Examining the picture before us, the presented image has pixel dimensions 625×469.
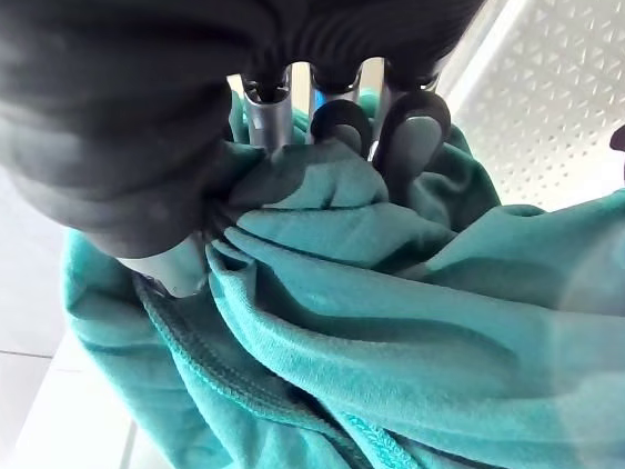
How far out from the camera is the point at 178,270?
8.2cm

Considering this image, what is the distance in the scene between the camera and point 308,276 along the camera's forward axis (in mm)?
79

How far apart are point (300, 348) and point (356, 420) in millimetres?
22

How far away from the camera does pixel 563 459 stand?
7.2 centimetres

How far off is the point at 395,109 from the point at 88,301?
0.316 ft

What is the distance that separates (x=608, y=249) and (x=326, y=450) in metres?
0.08

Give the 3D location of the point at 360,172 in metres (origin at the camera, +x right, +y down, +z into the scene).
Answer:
(0.011, -0.014, 0.078)

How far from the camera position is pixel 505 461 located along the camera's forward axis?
70 millimetres

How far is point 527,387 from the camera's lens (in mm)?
74

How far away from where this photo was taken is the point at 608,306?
0.08 metres

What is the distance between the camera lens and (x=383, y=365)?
7.4cm

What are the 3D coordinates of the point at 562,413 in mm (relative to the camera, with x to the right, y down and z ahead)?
(51, 36, 69)

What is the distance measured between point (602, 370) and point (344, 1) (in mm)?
84

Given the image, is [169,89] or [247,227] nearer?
[169,89]

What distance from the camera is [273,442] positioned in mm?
88

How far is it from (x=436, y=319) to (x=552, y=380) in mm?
30

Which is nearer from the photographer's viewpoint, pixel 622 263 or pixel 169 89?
pixel 169 89

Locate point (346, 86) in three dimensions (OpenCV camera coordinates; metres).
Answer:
(0.008, -0.037, 0.086)

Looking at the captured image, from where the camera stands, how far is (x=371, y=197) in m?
0.08

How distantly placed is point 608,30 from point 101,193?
0.30m
